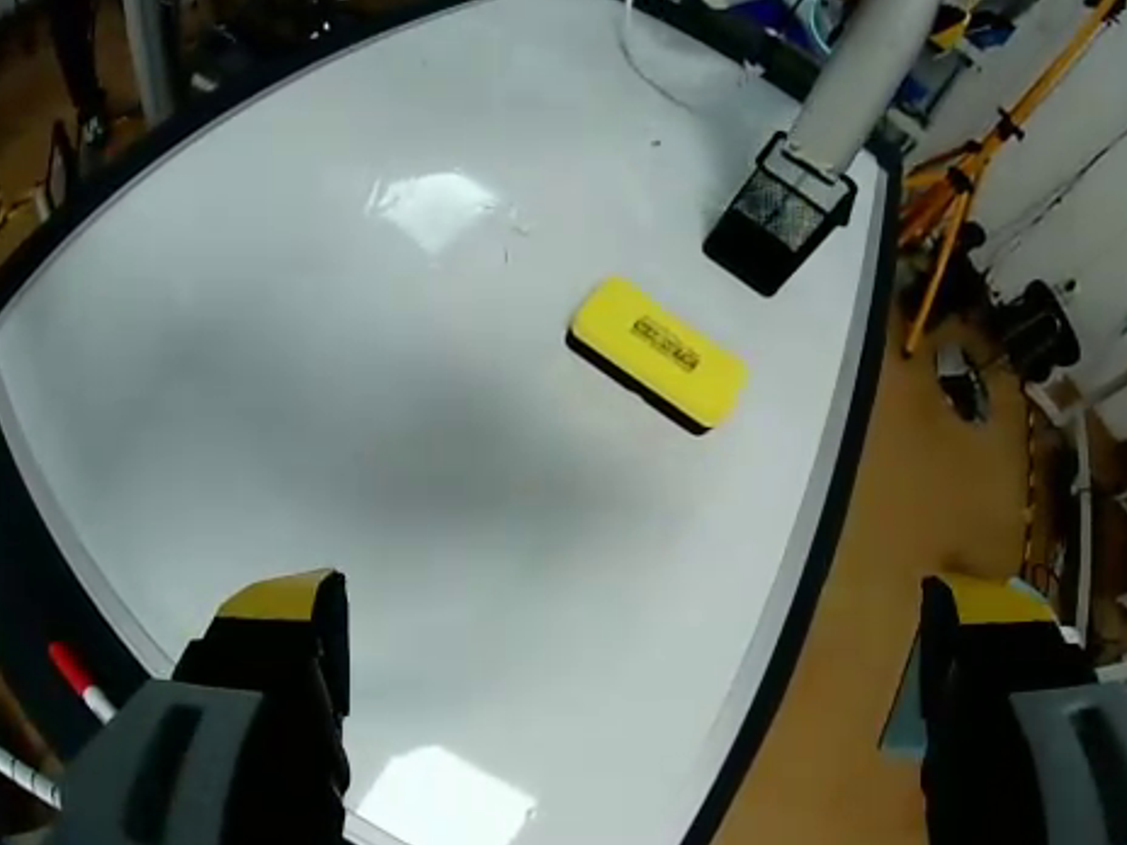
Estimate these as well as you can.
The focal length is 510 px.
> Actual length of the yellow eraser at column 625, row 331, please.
111 mm
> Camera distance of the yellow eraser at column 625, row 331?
309 mm
